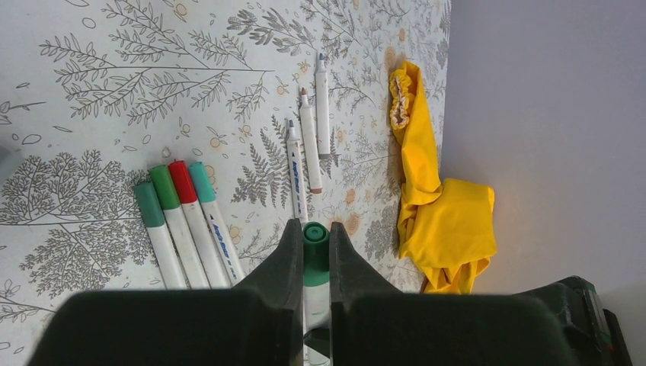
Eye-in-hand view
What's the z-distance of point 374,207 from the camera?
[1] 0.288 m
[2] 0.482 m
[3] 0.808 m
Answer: 2
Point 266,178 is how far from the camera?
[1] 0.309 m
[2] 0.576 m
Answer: 1
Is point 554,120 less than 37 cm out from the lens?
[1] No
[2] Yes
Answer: 1
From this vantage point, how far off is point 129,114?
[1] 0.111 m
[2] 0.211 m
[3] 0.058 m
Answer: 2
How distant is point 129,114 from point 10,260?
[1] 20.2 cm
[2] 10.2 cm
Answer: 2
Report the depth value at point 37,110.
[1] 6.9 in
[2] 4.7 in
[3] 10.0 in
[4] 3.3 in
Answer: 1
